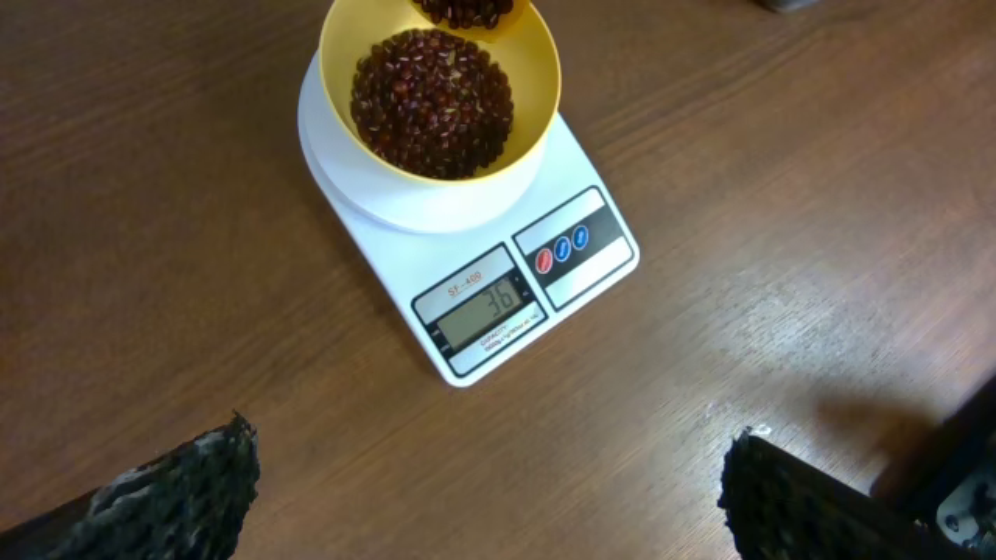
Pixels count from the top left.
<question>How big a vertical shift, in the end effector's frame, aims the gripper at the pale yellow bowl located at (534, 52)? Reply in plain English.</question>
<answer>Aligning the fingers with the pale yellow bowl located at (534, 52), as seen in the wrist camera, takes a vertical move of 0.063m up.</answer>
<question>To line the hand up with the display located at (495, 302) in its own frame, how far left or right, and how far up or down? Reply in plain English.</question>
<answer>In the gripper's own frame, pointing the fingers straight at the display located at (495, 302) calls for a shift of 0.002m to the left and 0.075m down.</answer>
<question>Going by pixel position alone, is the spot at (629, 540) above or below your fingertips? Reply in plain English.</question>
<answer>In the picture, the spot at (629, 540) is below the fingertips.</answer>
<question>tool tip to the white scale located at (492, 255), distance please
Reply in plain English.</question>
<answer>Straight-line range from the fingertips to the white scale: 0.218m.</answer>
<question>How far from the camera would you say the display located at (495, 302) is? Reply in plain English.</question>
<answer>Seen from the camera, the display located at (495, 302) lies at a depth of 0.309m.</answer>
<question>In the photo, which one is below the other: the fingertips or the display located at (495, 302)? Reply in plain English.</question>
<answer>The fingertips appear below the display located at (495, 302) in the photo.</answer>
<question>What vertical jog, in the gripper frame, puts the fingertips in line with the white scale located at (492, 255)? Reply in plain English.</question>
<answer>For the arm to point straight at the white scale located at (492, 255), its up/down shift in the gripper frame is 0.050m down.</answer>
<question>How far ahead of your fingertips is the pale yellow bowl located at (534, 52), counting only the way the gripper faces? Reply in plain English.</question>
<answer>The along-axis distance from the fingertips to the pale yellow bowl located at (534, 52) works out to 0.231m.</answer>
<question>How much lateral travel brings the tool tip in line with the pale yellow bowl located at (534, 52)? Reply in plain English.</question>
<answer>The arm's lateral step to align the jaws with the pale yellow bowl located at (534, 52) is 0.019m to the right.</answer>
